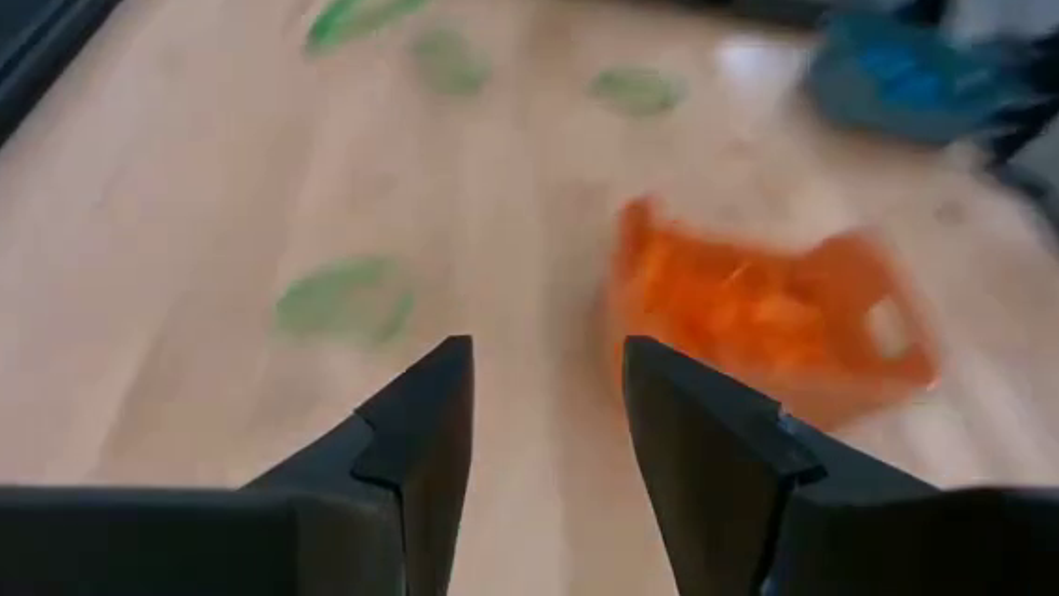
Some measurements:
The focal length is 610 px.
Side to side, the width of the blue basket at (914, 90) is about 15.5 centimetres.
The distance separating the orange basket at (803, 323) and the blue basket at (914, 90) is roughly 33.7 centimetres.
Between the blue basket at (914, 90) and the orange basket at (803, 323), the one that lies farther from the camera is the blue basket.
